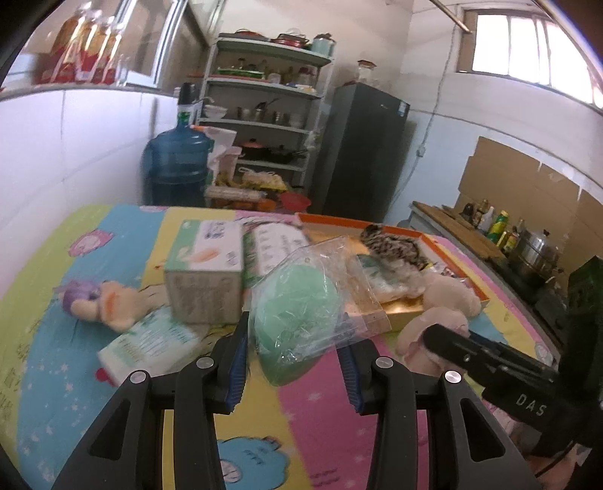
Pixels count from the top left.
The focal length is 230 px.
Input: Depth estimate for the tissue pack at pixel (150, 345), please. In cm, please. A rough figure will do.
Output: 14 cm.
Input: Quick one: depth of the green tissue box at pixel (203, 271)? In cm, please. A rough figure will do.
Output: 17 cm.
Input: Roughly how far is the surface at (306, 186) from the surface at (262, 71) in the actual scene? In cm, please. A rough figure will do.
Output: 127 cm.
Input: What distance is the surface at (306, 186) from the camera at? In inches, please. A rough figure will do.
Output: 91 in.
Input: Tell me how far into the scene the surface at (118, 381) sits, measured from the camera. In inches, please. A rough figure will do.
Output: 4 in.
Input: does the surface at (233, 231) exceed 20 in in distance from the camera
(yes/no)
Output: No.
